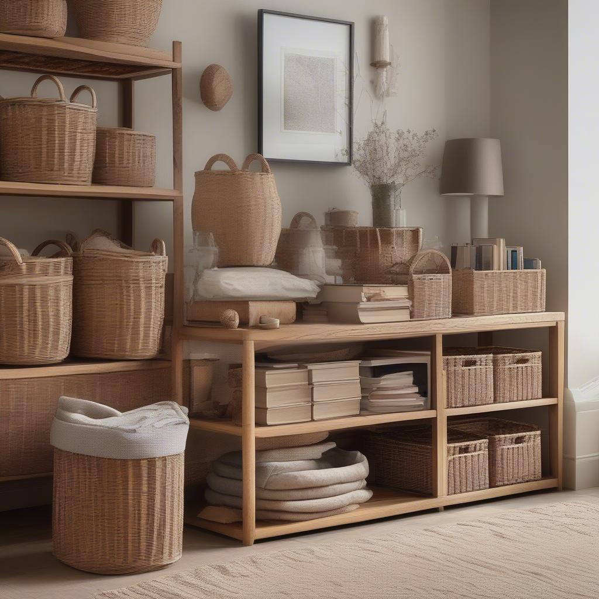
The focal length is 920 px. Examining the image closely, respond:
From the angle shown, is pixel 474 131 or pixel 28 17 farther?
pixel 474 131

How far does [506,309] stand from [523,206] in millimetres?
634

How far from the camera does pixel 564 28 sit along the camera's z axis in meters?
3.94

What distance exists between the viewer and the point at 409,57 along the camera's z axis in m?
4.11

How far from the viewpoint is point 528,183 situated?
162 inches

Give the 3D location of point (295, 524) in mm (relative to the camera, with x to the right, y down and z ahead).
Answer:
(-15, 757, 3096)

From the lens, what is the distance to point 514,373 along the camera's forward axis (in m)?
3.72

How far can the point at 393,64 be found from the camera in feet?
13.2

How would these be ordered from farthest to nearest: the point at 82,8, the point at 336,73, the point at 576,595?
the point at 336,73, the point at 82,8, the point at 576,595

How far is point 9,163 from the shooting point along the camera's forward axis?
2.85m

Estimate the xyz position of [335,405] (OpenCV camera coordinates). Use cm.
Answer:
(13, 38, 326)

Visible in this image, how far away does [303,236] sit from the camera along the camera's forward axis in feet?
11.4

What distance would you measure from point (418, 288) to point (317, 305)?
1.25 ft

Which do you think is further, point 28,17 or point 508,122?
point 508,122

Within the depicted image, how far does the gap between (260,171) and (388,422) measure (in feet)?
3.65

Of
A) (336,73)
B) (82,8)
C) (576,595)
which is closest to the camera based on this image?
(576,595)

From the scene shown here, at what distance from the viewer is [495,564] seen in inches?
110

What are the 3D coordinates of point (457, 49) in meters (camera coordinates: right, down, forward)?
(0.73, -1.16, 4.25)

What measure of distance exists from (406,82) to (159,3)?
53.7 inches

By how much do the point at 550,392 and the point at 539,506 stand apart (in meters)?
0.54

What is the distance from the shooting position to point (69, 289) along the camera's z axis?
290cm

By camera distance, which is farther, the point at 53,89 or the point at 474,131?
the point at 474,131

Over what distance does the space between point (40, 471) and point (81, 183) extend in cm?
94
